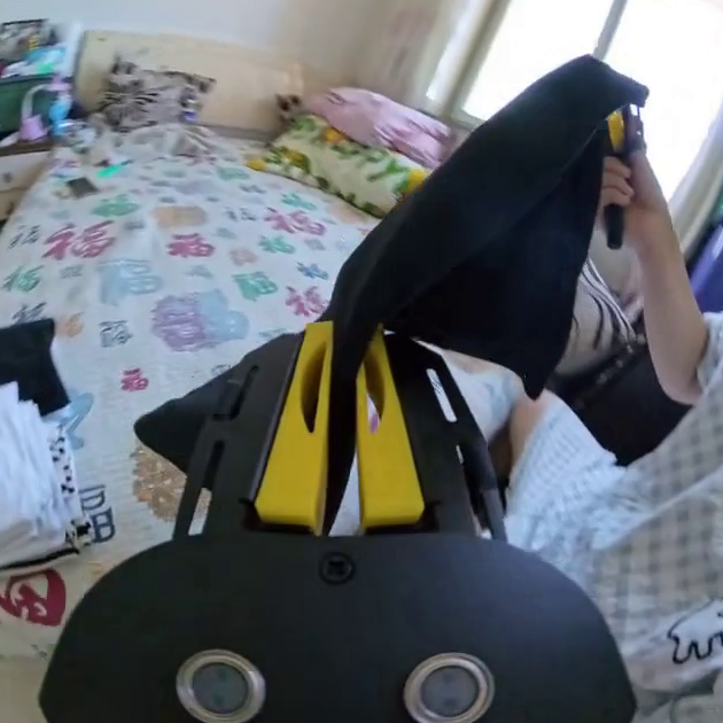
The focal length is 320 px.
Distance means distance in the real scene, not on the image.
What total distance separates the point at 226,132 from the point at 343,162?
95.1 cm

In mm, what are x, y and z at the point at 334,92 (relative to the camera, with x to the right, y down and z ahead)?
(-136, -1462, 1364)

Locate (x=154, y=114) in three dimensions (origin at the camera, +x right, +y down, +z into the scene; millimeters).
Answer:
(-1032, -1187, 1070)

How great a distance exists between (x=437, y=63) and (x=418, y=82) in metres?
0.170

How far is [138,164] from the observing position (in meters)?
0.938

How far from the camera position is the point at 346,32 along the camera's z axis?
4.502ft

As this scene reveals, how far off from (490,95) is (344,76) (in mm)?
999

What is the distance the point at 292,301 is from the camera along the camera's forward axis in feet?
2.242

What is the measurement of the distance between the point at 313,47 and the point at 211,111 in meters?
0.799

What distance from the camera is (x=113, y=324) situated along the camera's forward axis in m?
0.465

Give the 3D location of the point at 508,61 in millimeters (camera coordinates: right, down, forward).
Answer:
(883, -1659, 1199)

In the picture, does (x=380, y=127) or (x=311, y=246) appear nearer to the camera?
(x=311, y=246)

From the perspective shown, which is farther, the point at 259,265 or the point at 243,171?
the point at 243,171

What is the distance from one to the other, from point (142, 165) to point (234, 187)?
430 millimetres

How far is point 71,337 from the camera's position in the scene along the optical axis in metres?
0.411

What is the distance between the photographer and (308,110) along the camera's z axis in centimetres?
149.4

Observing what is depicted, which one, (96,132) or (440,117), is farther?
(440,117)

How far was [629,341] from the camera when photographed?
0.709 meters

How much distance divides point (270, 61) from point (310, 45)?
0.955 ft

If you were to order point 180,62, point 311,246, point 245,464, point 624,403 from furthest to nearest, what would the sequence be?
point 180,62 > point 311,246 > point 624,403 > point 245,464

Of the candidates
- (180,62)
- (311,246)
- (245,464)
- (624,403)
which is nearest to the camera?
(245,464)

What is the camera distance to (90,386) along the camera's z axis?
0.385 metres

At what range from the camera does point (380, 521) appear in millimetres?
65
